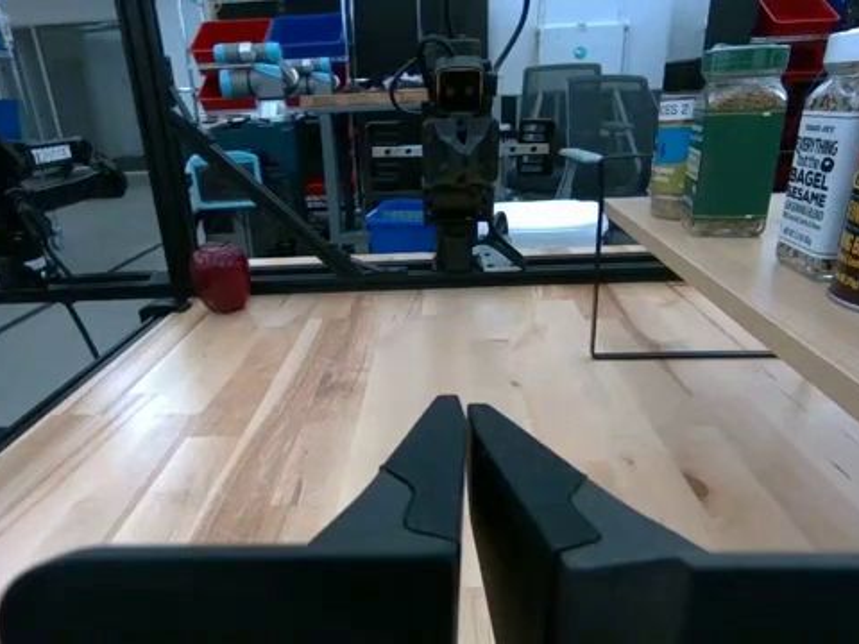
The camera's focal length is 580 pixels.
Range to the jar at pixel (739, 106)?
A. 63.9 cm
B. 32.9 cm
C. 16.9 cm
D. 124.2 cm
B

How much does the jar at pixel (739, 106) measure along its longest side?
A. 16.8 cm
B. 6.7 cm
C. 10.6 cm
C

